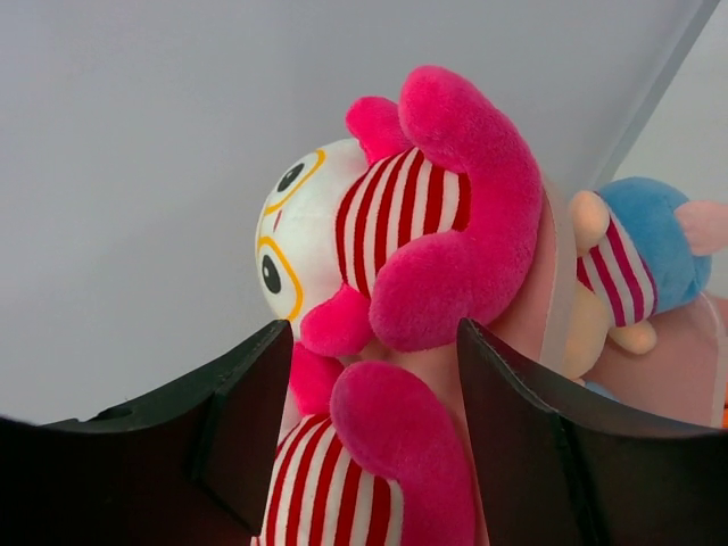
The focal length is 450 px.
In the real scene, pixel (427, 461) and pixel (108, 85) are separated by 38.6 cm, point to point.
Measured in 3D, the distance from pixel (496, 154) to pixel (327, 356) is 11.5 cm.
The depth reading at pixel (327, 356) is 20.8 cm.
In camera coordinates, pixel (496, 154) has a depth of 17.0 cm.
